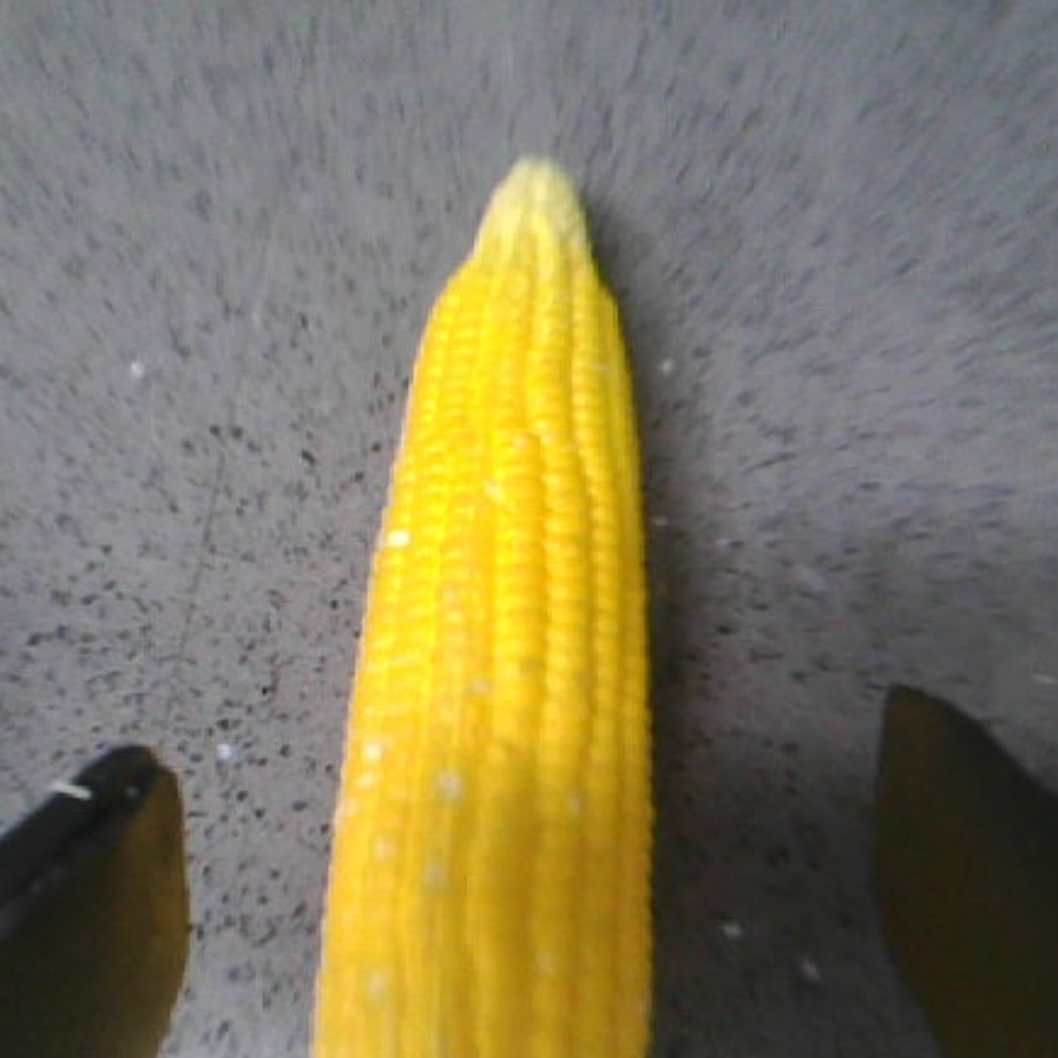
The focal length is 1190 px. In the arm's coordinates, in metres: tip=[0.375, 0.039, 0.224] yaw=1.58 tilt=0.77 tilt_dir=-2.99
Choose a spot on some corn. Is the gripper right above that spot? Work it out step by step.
Corn: pixel (485, 937)
Going straight down, the gripper lands at: (608, 887)
Gap right in the picture ~ -0.017 m
Gap up in the picture ~ -0.007 m
Picture right, in the arm's axes = (cos(yaw), sin(yaw)) = (cos(1.58), sin(1.58)) = (-0.009, 1.000)
Picture up, in the arm's axes = (-sin(yaw), cos(yaw)) = (-1.000, -0.009)
Move = gap right * picture right + gap up * picture up = -0.017 * (-0.009, 1.000) + (-0.007) * (-1.000, -0.009) = (0.007, -0.017) m
Target = tip + move = (0.375, 0.039) + (0.007, -0.017) = (0.382, 0.022) m
Length of the move = sqrt(0.007**2 + (-0.017)**2) = 0.018 m
Lined up (within 0.02 m)? 0.018 < 0.02, so yes
